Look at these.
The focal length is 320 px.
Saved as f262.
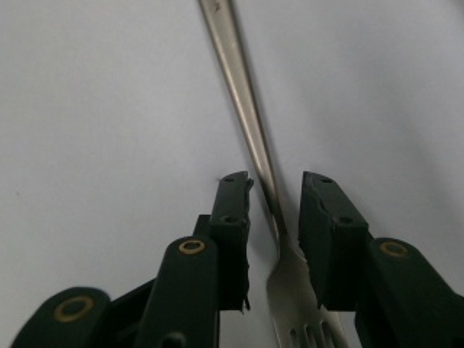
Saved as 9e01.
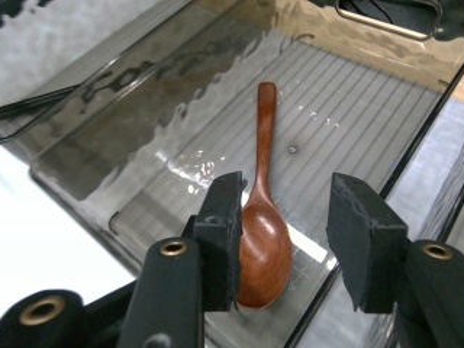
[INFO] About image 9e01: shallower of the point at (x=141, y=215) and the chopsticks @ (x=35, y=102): point at (x=141, y=215)
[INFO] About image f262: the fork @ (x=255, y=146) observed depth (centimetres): 11.6
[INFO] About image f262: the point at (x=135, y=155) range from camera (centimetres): 12.0
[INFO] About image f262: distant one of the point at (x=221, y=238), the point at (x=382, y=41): point at (x=382, y=41)
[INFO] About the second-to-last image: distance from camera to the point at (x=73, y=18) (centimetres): 12.3
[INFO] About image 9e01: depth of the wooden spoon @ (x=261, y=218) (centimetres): 18.9
